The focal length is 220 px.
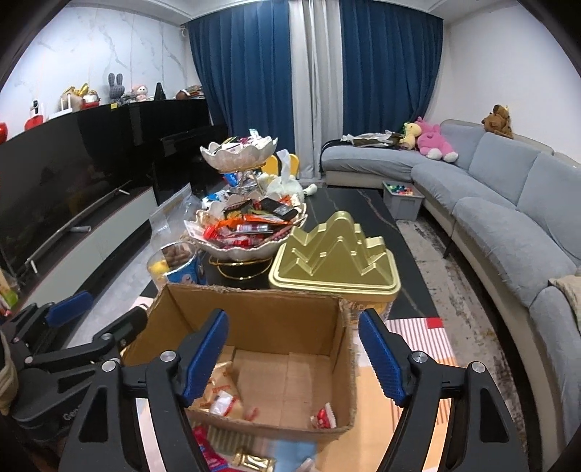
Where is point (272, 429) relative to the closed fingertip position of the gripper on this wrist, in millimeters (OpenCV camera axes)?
(-18, 105, 4)

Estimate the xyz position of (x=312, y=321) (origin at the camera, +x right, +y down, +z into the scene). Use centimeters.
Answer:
(2.4, 9.1, 27.3)

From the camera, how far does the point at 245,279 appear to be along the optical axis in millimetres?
505

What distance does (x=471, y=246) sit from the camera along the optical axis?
0.846 m

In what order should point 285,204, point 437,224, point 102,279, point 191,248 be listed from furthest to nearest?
point 437,224 > point 102,279 > point 285,204 > point 191,248

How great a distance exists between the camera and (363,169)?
5.431ft

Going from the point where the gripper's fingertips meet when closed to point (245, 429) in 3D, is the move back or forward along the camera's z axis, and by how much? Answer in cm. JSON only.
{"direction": "forward", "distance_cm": 3.9}

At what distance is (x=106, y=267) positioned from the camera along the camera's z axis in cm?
102.4

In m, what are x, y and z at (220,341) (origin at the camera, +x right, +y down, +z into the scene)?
(-0.038, 0.048, 0.107)

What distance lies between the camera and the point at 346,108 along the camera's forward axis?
6.887 ft

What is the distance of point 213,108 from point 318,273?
2759 mm

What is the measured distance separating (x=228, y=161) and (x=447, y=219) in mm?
1230

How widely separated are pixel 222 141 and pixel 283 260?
2375 mm

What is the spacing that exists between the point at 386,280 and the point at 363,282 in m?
0.036

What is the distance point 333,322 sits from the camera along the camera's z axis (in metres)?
0.270

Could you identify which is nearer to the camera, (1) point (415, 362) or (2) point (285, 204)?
(1) point (415, 362)

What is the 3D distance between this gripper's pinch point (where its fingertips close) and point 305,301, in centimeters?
12.7

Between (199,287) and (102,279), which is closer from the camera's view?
(199,287)

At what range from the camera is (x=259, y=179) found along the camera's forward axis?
853mm

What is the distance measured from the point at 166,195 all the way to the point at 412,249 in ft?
6.171

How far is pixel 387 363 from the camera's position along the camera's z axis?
0.083m

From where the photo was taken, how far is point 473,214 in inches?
31.23

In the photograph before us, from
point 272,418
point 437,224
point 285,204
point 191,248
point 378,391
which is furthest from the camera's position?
point 437,224

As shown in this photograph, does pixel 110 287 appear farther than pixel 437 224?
No

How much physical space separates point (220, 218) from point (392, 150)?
178.3 centimetres

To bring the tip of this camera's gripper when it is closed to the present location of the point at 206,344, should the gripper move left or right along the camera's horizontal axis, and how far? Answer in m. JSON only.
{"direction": "left", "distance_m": 0.041}

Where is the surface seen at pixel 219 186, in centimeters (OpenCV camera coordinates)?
(-78.8, -67.9, 223.3)
